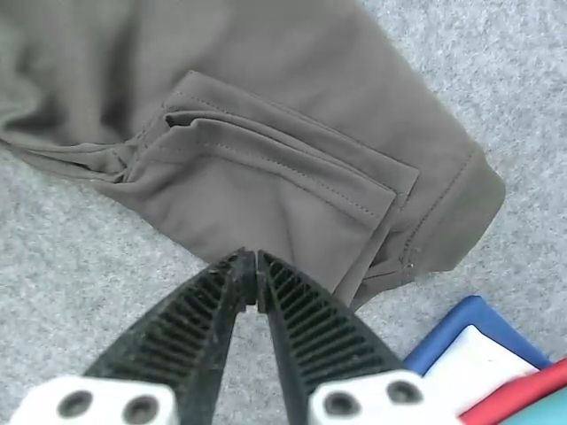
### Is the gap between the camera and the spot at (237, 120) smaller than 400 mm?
Yes.

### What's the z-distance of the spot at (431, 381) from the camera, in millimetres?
209 mm.

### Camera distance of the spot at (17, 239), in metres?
0.192 m.

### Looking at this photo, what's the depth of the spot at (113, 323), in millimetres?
207 mm.

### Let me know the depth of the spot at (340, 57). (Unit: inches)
6.8 in.

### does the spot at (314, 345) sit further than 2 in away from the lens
Yes.

